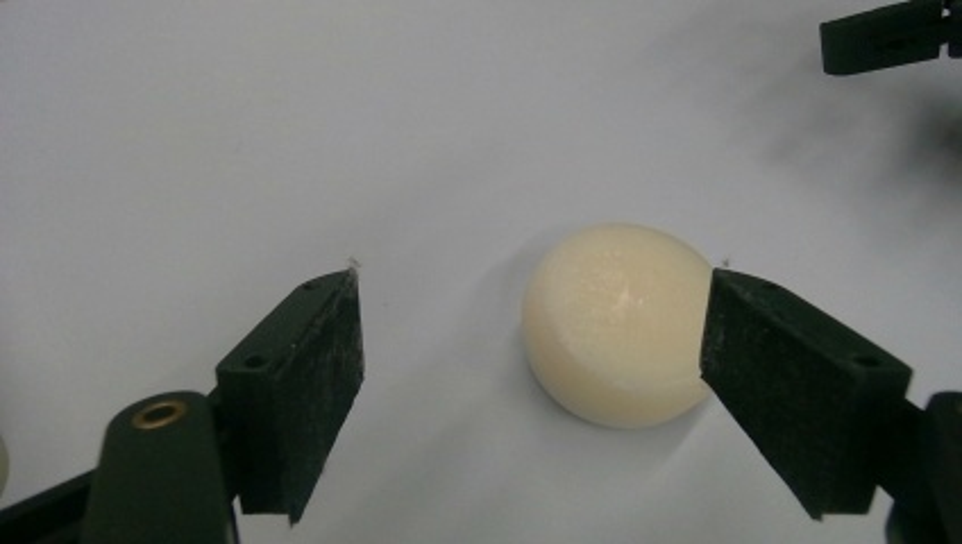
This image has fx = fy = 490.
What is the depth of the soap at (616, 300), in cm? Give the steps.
Real size: about 6.6 cm
Edge pixels: (611, 427), (619, 225)
Size in pixels = sqrt((619 - 611)^2 + (427 - 225)^2) = 202 px
Distance = focal length * real size / size in pixels = 490 * 6.6 / 202 = 16.0 cm
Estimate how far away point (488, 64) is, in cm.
27.5
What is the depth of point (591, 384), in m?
0.143
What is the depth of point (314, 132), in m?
0.238
